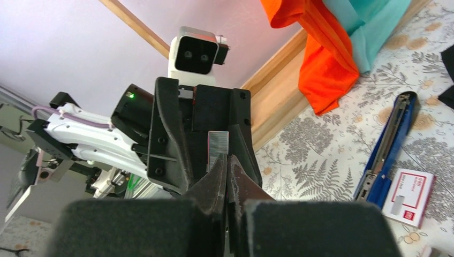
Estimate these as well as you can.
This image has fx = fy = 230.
**Question:** What's the spatial distance between the short grey staple strip at (218, 149) and the white-and-red staple box at (409, 195)?
**Answer:** 27.7 cm

**Question:** Could you estimate how far the white-and-red staple box is from the camera?
**Answer:** 28.2 cm

**Question:** Let me know the length of the white-and-red staple box.
**Answer:** 6.8 cm

